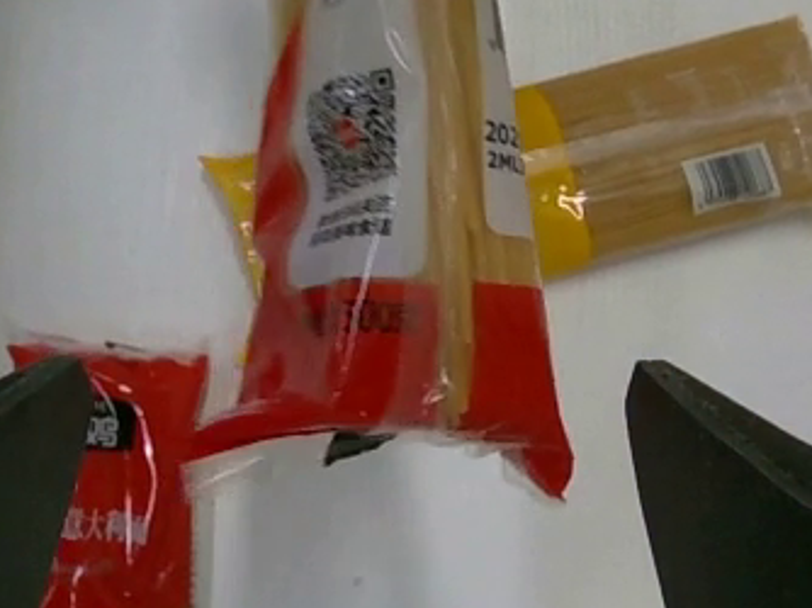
### Does the gripper move toward the white label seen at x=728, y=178 when it travels right? Return a boolean.
true

### would the gripper's fingertips end up beyond the white label after going 400 mm forward? Return a boolean.
true

